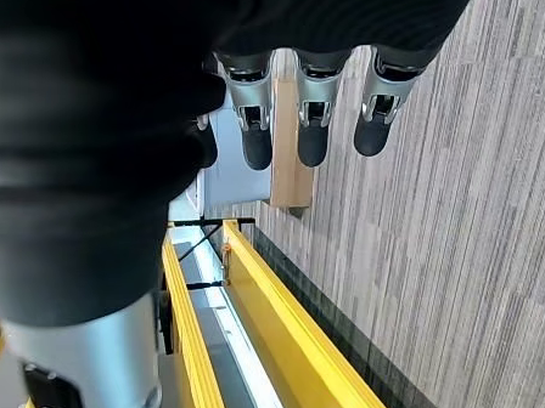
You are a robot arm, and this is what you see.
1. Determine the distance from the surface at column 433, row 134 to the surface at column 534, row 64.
I get 0.215 m.
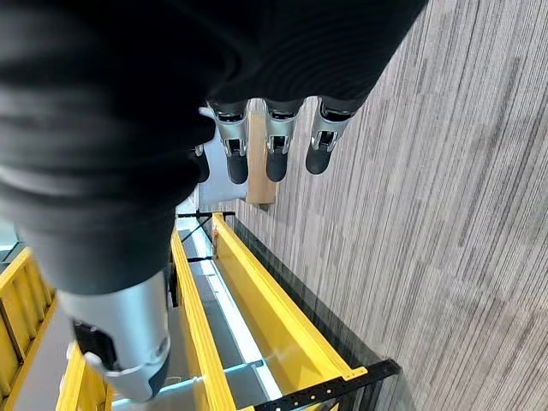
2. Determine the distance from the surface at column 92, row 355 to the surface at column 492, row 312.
I get 0.681 m.
